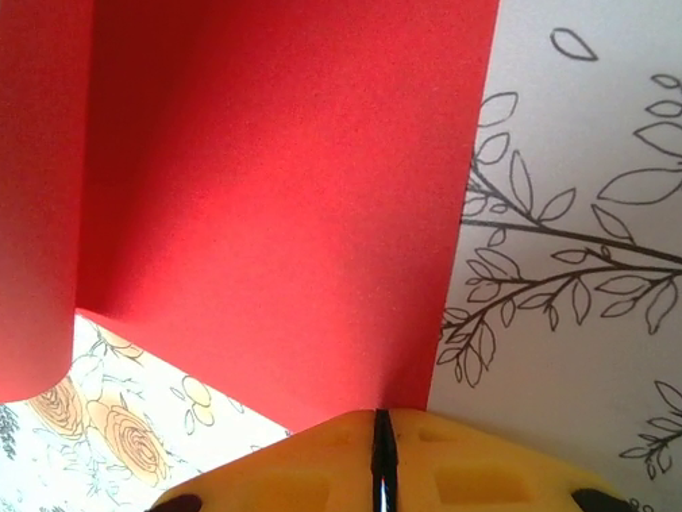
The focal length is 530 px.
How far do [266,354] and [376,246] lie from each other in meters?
0.035

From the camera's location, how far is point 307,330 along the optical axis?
0.093 m

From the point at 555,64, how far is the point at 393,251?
0.111ft

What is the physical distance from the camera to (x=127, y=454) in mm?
157

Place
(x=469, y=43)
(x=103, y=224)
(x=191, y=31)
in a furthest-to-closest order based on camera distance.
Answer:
(x=103, y=224) > (x=191, y=31) > (x=469, y=43)

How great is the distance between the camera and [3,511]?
246mm

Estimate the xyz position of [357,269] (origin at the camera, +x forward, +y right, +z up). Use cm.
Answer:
(8.3, 0.3, -0.2)

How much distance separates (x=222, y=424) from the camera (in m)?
0.124

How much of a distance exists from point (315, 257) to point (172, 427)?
77 mm

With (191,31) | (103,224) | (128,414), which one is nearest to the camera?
(191,31)

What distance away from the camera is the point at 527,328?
0.238 ft

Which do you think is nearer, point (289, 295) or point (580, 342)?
point (580, 342)

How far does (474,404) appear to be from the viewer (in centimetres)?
8.2

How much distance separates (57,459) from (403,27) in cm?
19.0

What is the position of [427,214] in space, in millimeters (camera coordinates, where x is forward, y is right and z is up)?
(73, 12, 6)

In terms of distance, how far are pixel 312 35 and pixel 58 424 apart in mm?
160

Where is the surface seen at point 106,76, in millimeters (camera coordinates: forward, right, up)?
(95, -42, 32)

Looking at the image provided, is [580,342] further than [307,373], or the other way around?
[307,373]

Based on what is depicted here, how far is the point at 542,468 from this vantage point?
0.068 metres

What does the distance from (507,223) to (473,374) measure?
0.026 metres

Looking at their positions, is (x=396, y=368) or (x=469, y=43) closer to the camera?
(x=469, y=43)

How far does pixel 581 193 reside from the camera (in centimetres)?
6.2

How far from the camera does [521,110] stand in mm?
62
